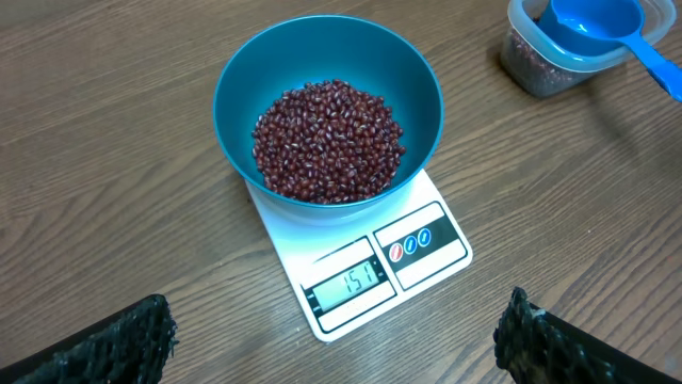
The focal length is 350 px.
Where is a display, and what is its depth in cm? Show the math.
Location: (356, 278)
Edges: (317, 299), (373, 271)
Span in pixels = √((373 − 317)² + (299 − 271)²) = 63 px
Physical span ≈ 5.1 cm
Distance from the camera = focal length × physical span ÷ span in pixels = 350 × 5.1 ÷ 63 = 28.3 cm
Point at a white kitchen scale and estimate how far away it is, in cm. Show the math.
Location: (368, 257)
Edges: (282, 265), (437, 191)
Span in pixels = √((437 − 282)² + (265 − 191)²) = 172 px
Physical span ≈ 15.2 cm
Distance from the camera = focal length × physical span ÷ span in pixels = 350 × 15.2 ÷ 172 = 30.9 cm
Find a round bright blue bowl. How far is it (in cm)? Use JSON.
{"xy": [325, 47], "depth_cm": 30.2}
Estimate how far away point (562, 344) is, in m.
0.073
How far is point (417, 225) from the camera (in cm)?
30.4
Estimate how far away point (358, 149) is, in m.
0.289
